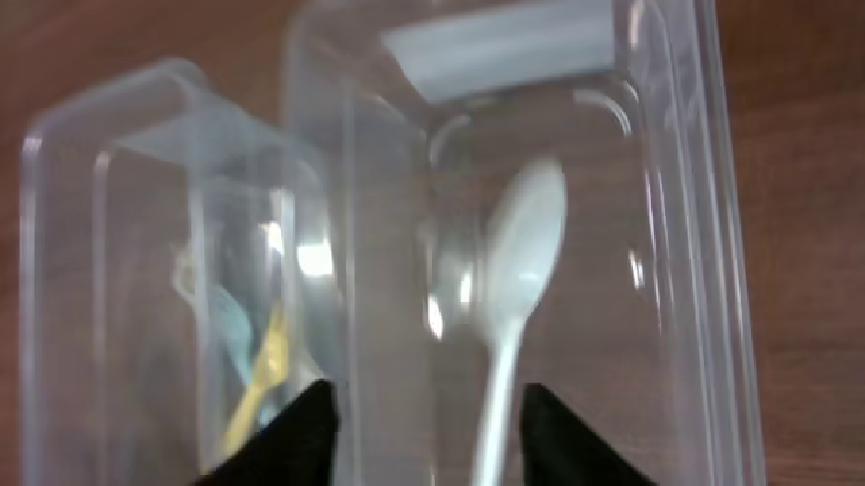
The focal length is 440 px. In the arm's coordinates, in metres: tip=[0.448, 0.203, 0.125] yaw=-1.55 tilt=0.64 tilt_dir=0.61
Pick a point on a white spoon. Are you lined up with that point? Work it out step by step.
White spoon: pixel (527, 224)
Spot straight below the gripper: (532, 335)
Gap right in the picture ≈ -0.001 m
Gap up in the picture ≈ 0.054 m
Picture right, in the arm's axes = (cos(yaw), sin(yaw)) = (cos(-1.55), sin(-1.55)) = (0.021, -1.000)
Picture up, in the arm's axes = (-sin(yaw), cos(yaw)) = (1.000, 0.021)
Move = gap right × picture right + gap up × picture up = -0.001 × (0.021, -1.000) + 0.054 × (1.000, 0.021) = (0.054, 0.002) m
New position = tip + move = (0.448, 0.203) + (0.054, 0.002) = (0.502, 0.205) m
Length of the move = √(0.054² + 0.002²) = 0.054 m
Lined up (within 0.02 m)? 0.054 ≥ 0.02, so no
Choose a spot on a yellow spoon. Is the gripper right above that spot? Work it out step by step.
Yellow spoon: pixel (272, 362)
Spot straight below the gripper: (532, 335)
Gap right in the picture ≈ -0.163 m
Gap up in the picture ≈ -0.026 m
Picture right, in the arm's axes = (cos(yaw), sin(yaw)) = (cos(-1.55), sin(-1.55)) = (0.021, -1.000)
Picture up, in the arm's axes = (-sin(yaw), cos(yaw)) = (1.000, 0.021)
Move = gap right × picture right + gap up × picture up = -0.163 × (0.021, -1.000) + (-0.026) × (1.000, 0.021) = (-0.029, 0.162) m
New position = tip + move = (0.448, 0.203) + (-0.029, 0.162) = (0.419, 0.365) m
Length of the move = √((-0.029)² + 0.162²) = 0.165 m
Lined up (within 0.02 m)? 0.165 ≥ 0.02, so no
